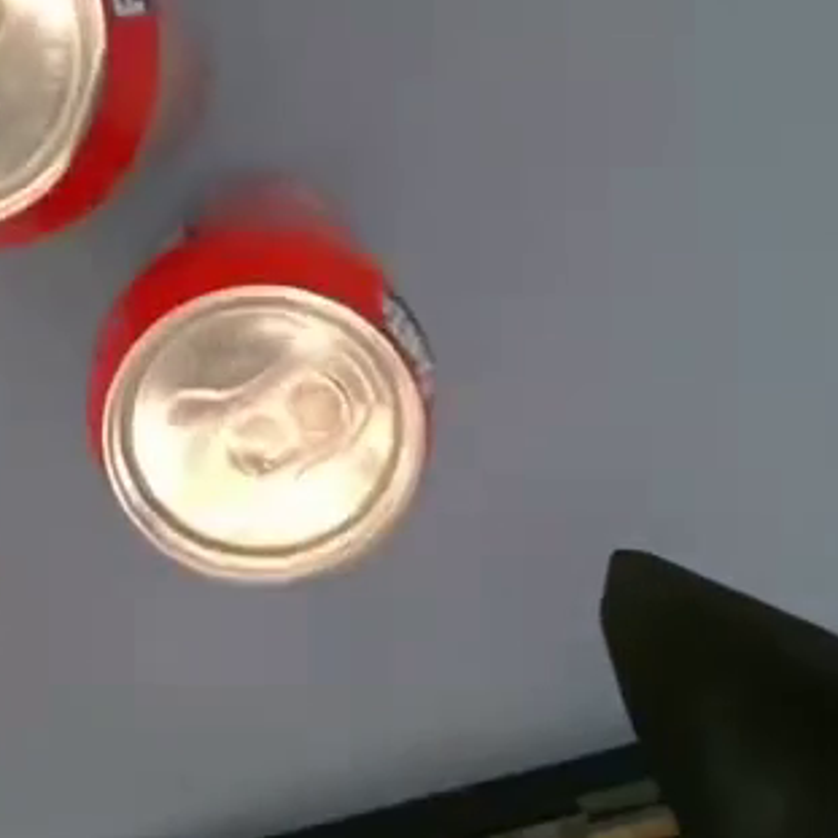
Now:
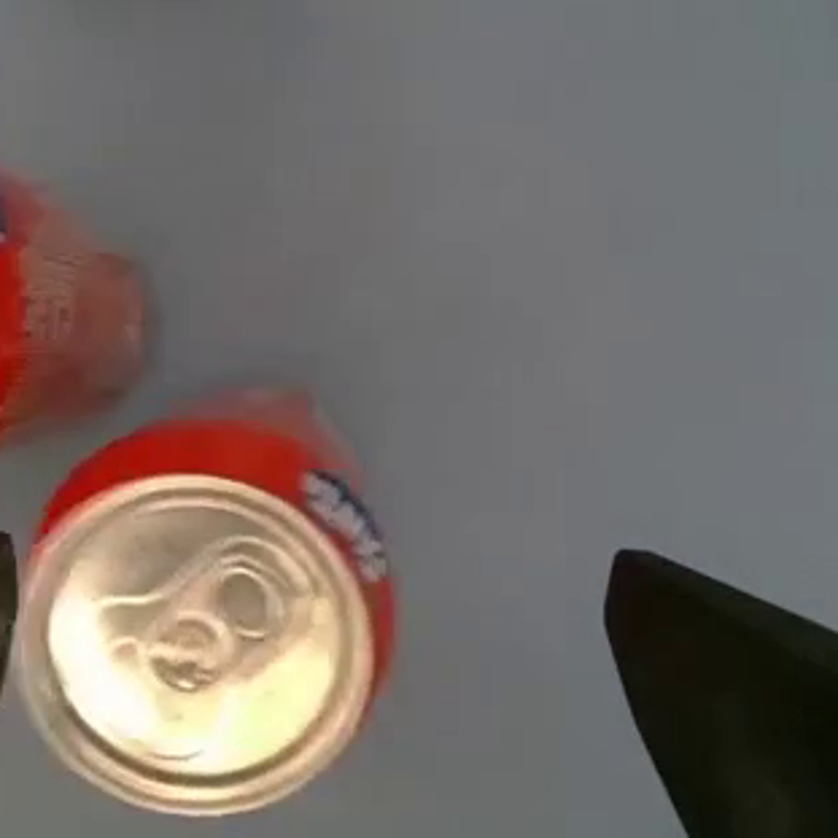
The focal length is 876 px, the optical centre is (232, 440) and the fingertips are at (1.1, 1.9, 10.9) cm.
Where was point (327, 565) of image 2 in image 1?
[394, 380]
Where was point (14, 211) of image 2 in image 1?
out of view
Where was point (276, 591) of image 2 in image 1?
[345, 398]
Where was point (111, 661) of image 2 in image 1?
[186, 447]
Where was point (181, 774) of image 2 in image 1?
[238, 544]
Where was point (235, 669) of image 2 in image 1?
[298, 461]
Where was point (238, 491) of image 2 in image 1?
[324, 307]
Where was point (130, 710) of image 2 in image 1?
[199, 490]
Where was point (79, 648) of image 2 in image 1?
[157, 435]
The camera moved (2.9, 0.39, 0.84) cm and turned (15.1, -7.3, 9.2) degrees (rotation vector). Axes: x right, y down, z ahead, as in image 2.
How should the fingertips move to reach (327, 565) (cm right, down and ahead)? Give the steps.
Same point in image 1: (394, 380)
Lens distortion: small
Corrected for the turn = (394, 380) rotated by (-15.1, 7.3, -9.2) degrees = (523, 578)
Disparity in x = 523 - 327 = 196 px
Pixels from centre = 523 - 232 = 291 px
Depth = (focal length * move right - pixels from centre * move ahead) / disparity = (876 * 2.9 - 291 * 0.84) / 196 = (2540.4 - 244.44) / 196 = 2295.96 / 196 = 11.7 cm
Right of the camera = (x - centre x) * depth / focal length = (327 - 232) * 11.7 / 876 = 1.3 cm
Down from the camera = (y - centre y) * depth / focal length = (565 - 440) * 11.7 / 876 = 1.7 cm
From the fingertips = (right, down, depth) - fingertips = (1.3, 1.7, 11.7) - (1.1, 1.9, 10.9) = (0.2, -0.2, 0.8) cm
Between the fingers? maybe
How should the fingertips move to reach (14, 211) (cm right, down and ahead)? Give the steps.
Same point in image 1: out of view, so can't triangulate
Estimated depth ~ 13.3 cm
Right of the camera = (x - centre x) * depth / focal length = (14 - 232) * 13.3 / 876 = -3.3 cm
Down from the camera = (y - centre y) * depth / focal length = (211 - 440) * 13.3 / 876 = -3.5 cm
From the fingertips = (right, down, depth) - fingertips = (-3.3, -3.5, 13.3) - (1.1, 1.9, 10.9) = (-4.4, -5.4, 2.4) cm
Between the fingers? no
